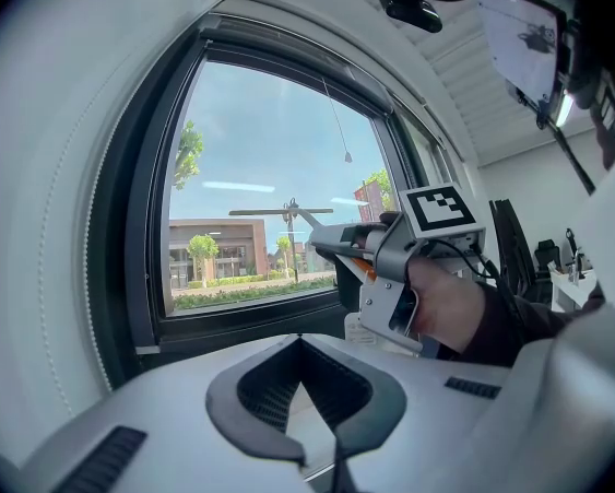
<question>what is distance between pixel column 338, row 331 and pixel column 233, row 154
(A) 0.126 metres (B) 0.241 metres (C) 0.460 metres (D) 0.066 metres</question>
<answer>C</answer>
<question>farther from camera: pixel column 402, row 194 than pixel column 395, row 380?
(A) Yes (B) No</question>
<answer>A</answer>
<question>Does the camera see pixel column 304, row 353 at a greater distance than pixel column 338, row 331?
(A) Yes (B) No</question>
<answer>B</answer>
<question>What's the camera's distance to pixel column 306, row 297?
(A) 0.295 metres (B) 0.621 metres</question>
<answer>A</answer>
<question>Pixel column 213, row 249: more than 0.17 metres from the lens or not?
(A) No (B) Yes</question>
<answer>B</answer>
<question>the depth at pixel column 233, row 154?
(A) 0.758 metres (B) 1.646 metres (C) 0.349 metres (D) 3.573 metres</question>
<answer>C</answer>
